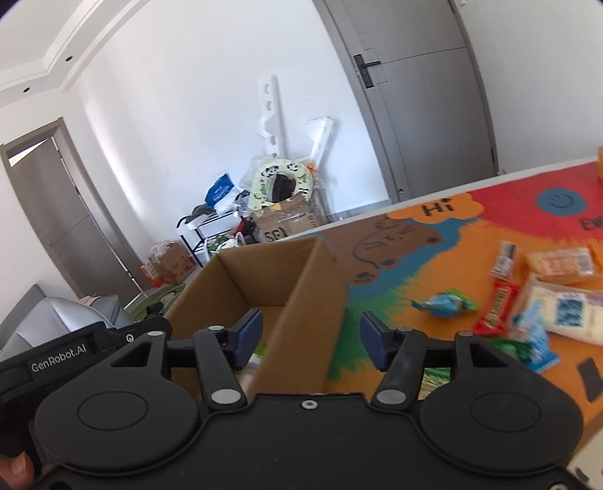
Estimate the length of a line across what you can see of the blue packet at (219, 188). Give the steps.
Physical size ≈ 25.2 cm
Endpoints: (206, 204), (229, 178)
Apparent size = √((229 - 206)² + (204 - 178)²) = 35 px
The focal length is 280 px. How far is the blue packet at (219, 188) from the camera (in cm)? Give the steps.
Depth = focal length × physical size / apparent size = 280 × 25.2 / 35 = 201.6 cm
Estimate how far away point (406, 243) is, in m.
0.387
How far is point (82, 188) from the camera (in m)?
1.934
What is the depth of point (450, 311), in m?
0.239
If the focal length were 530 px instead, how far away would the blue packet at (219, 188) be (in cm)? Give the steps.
Depth = focal length × physical size / apparent size = 530 × 25.2 / 35 = 381.6 cm
